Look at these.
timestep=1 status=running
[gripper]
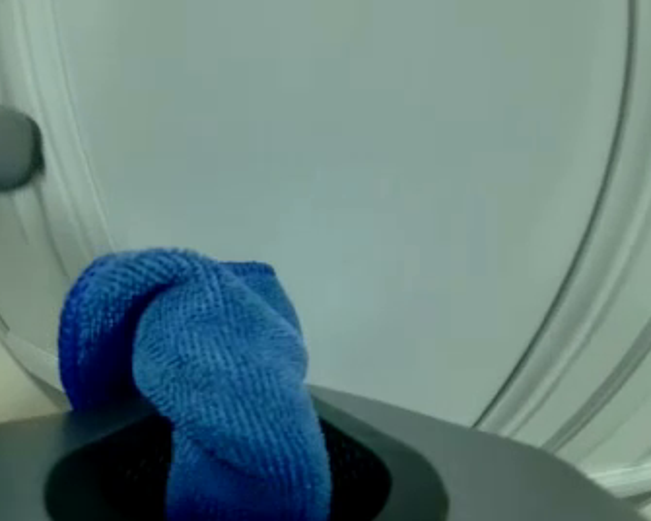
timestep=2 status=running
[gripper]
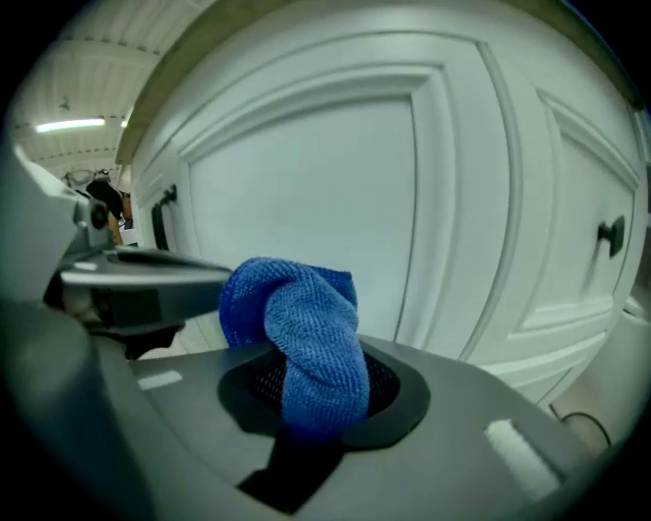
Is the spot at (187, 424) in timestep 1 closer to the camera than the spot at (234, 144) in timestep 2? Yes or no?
yes
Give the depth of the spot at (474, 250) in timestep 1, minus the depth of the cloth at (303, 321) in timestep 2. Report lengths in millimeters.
36 millimetres
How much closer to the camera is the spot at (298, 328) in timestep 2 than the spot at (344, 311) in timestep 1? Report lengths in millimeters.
59 millimetres
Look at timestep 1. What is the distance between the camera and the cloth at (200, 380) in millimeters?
72 millimetres
